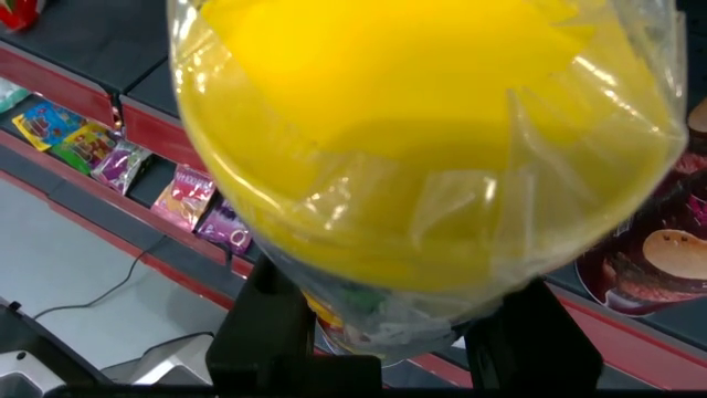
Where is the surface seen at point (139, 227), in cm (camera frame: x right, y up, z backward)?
(-69.1, -8.6, -117.2)

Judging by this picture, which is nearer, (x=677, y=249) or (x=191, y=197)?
(x=677, y=249)

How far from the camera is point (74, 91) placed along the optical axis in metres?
0.38

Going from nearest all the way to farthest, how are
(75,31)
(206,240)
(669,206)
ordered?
(669,206) < (75,31) < (206,240)

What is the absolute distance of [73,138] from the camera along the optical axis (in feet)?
2.70

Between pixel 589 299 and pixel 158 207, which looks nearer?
pixel 589 299

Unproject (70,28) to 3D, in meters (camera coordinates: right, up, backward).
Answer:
(-0.325, 0.199, -0.415)

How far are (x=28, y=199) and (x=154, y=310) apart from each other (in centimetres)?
64.6

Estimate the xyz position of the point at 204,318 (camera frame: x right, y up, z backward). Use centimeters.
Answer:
(-45.8, -36.5, -112.0)

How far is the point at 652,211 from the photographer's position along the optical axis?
212 mm

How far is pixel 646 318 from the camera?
0.851 feet

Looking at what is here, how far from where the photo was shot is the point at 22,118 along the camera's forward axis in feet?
2.73

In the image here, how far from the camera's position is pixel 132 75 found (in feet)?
1.23

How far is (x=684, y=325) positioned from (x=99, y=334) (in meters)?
1.35

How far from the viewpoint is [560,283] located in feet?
0.90

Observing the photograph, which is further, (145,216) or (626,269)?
(145,216)

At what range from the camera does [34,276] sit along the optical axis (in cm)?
117.5

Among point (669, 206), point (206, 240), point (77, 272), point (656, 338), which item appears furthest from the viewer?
point (77, 272)

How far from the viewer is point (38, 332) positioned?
1.223 feet

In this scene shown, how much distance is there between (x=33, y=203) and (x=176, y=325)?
70.4 cm

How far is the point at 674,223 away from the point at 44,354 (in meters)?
0.53

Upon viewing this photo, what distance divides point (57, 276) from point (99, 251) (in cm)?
14.4

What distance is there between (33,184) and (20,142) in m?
0.53
